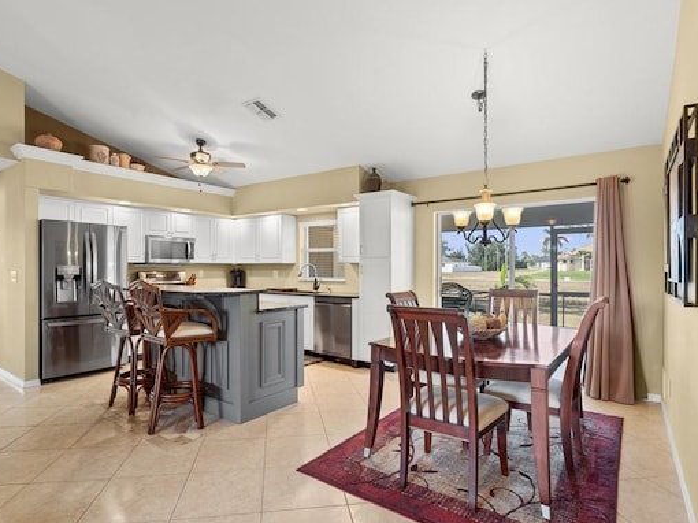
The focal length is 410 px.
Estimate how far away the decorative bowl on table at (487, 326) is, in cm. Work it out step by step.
Edges: (469, 325), (506, 325)
Real size ≈ 25.1 cm
Apparent size = 506 - 469 = 37 px
Depth = focal length · real size / apparent size = 410 · 25.1 / 37 = 278.1 cm
